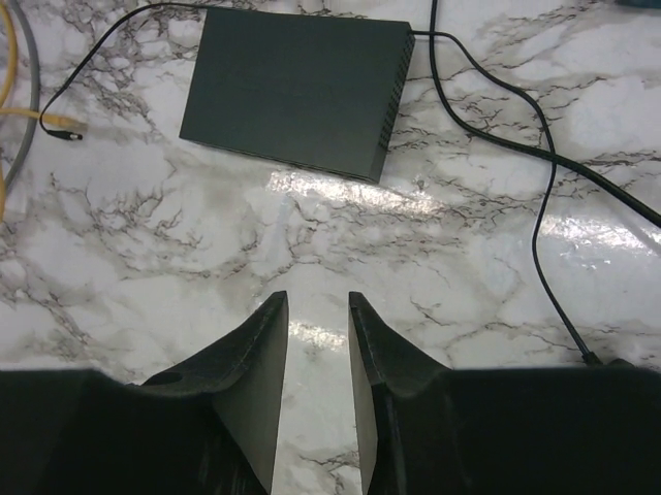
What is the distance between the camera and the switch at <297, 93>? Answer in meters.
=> 0.273 meters
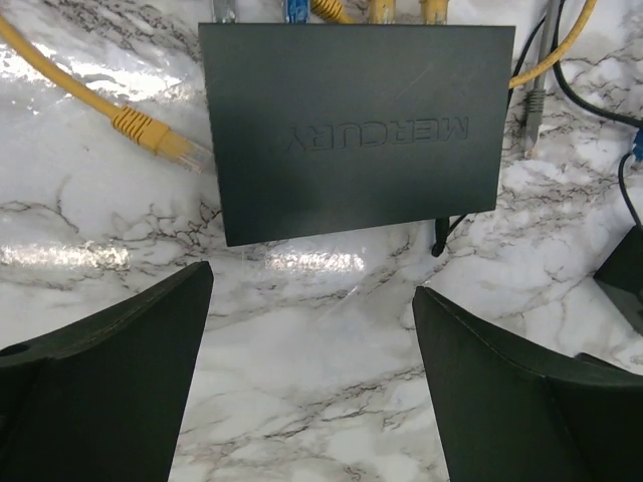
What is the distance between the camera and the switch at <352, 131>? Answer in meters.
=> 0.194 meters
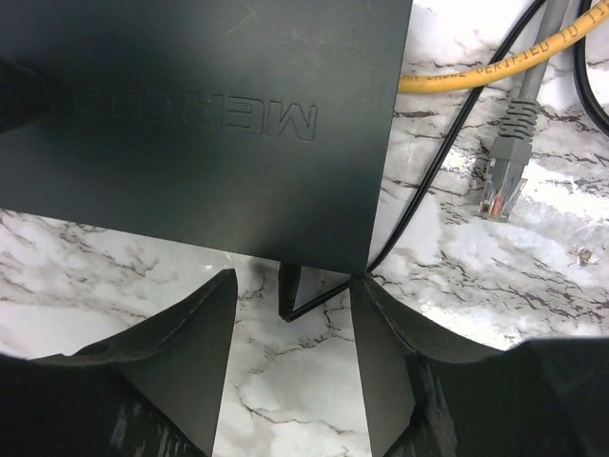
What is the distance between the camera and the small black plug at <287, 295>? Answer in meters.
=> 0.147 meters
